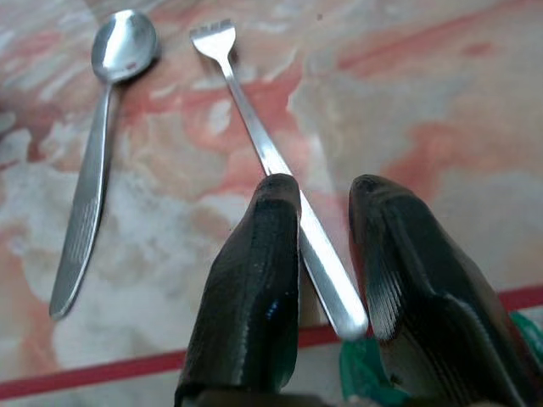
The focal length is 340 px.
The front-to-back separation from the point at [99, 315] back to the point at [226, 117] is 47 millimetres.
A straight line from the spoon at [102, 126] to the point at [145, 180] would be 46 millimetres long.
Of the point at [219, 255] and the point at [417, 44], the more remote from the camera is the point at [417, 44].
